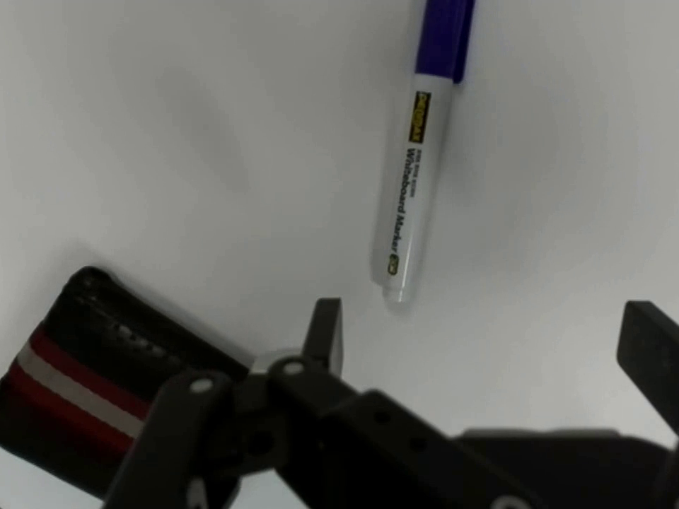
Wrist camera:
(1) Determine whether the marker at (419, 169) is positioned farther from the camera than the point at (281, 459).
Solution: yes
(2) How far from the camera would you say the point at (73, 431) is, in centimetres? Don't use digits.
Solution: twenty-four centimetres
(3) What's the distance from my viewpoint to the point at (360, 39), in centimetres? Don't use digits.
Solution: twenty-one centimetres
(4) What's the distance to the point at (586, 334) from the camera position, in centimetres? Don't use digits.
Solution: twenty-four centimetres
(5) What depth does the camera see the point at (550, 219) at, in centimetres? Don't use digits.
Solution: twenty-two centimetres
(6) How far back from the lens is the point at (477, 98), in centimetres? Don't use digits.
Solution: twenty-one centimetres
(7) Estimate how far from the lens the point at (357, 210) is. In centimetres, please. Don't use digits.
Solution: twenty-three centimetres
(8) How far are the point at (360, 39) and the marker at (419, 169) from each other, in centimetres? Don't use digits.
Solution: six centimetres
